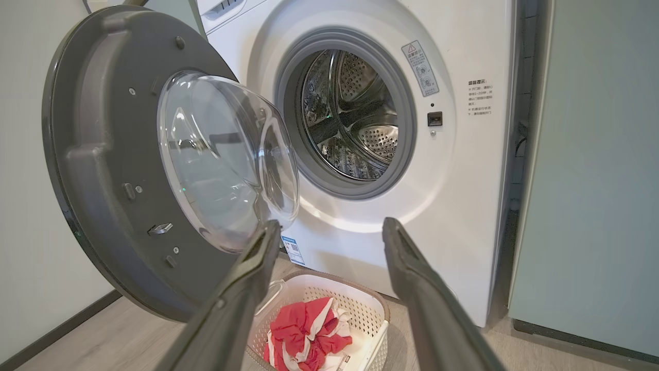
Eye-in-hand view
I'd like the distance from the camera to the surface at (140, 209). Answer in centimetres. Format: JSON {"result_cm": 23.0}
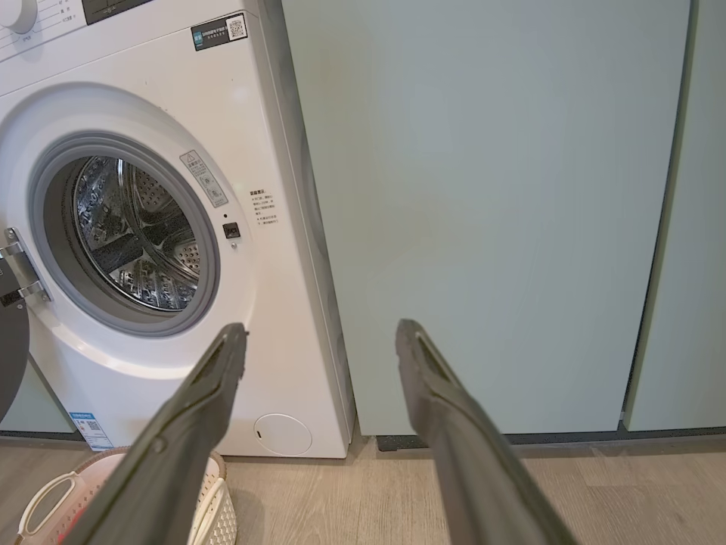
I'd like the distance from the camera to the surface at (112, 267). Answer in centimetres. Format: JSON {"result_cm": 66.6}
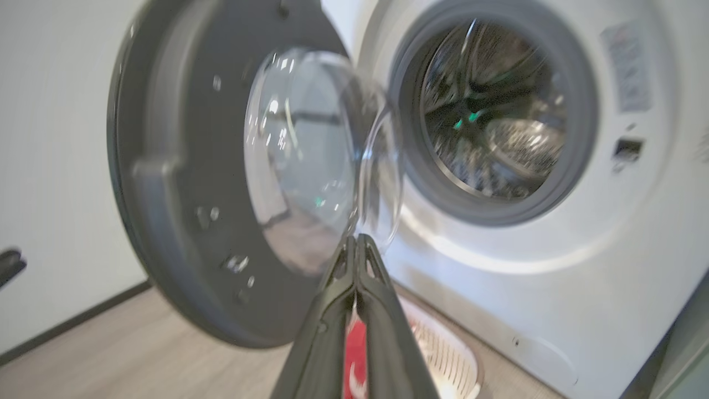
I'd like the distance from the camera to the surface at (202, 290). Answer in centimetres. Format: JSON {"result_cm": 20.2}
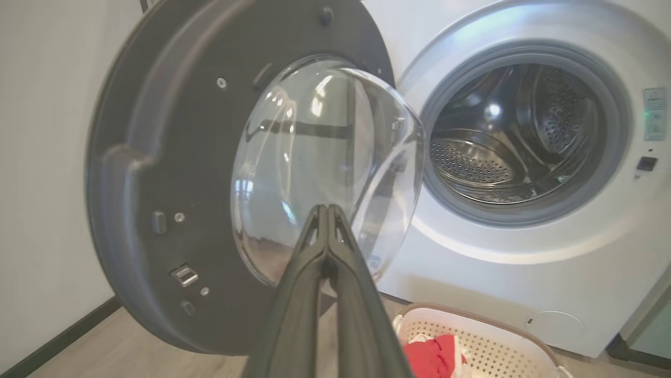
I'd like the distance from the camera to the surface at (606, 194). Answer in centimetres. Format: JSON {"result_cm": 42.8}
